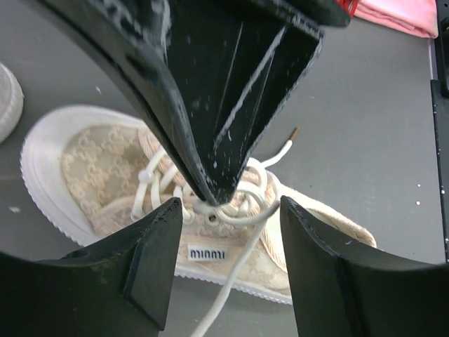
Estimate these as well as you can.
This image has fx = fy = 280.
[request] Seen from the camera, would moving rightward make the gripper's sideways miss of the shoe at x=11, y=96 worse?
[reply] Yes.
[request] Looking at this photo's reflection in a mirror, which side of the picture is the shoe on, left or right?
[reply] Right.
